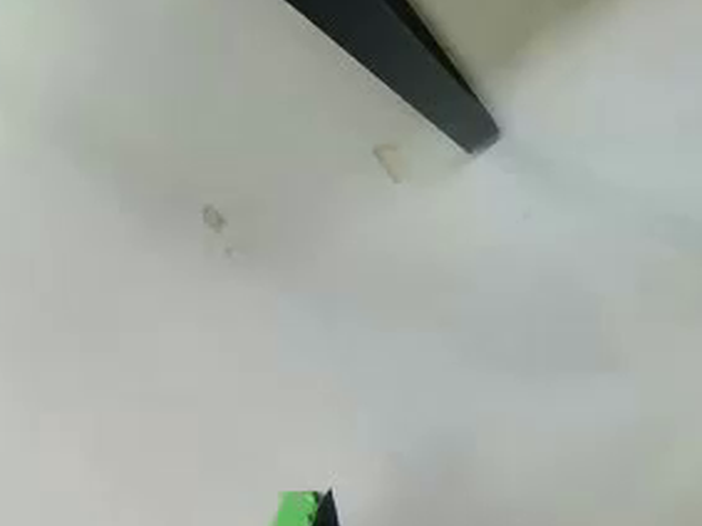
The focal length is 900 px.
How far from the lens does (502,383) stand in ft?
0.798

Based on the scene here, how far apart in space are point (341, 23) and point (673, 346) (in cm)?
13.1

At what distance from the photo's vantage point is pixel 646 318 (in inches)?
9.06

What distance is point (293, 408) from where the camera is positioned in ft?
0.870

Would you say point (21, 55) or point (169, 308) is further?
point (21, 55)

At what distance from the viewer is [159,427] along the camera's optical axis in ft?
0.924

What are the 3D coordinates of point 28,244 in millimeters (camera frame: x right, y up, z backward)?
(-115, 6, -308)

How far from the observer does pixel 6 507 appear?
0.998ft

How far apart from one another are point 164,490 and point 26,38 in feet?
0.560

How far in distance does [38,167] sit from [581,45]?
0.627 feet

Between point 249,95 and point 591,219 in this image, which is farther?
point 249,95

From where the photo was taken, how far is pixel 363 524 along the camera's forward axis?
0.836 feet

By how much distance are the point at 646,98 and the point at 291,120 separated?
10.6 cm

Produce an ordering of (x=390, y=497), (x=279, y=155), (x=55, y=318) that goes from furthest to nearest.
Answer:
1. (x=55, y=318)
2. (x=279, y=155)
3. (x=390, y=497)

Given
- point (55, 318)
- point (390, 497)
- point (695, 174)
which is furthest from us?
point (55, 318)

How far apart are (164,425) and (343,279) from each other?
0.251ft

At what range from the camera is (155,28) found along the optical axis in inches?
11.66

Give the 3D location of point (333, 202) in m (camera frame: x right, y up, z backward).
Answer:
(-0.005, 0.018, -0.266)

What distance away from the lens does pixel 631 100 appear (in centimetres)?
23.6

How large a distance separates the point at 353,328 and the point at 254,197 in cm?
5.2

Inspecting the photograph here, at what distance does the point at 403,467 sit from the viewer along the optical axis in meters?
0.252

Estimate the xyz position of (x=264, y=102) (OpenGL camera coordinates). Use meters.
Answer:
(-0.028, 0.049, -0.277)

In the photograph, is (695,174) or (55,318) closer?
(695,174)
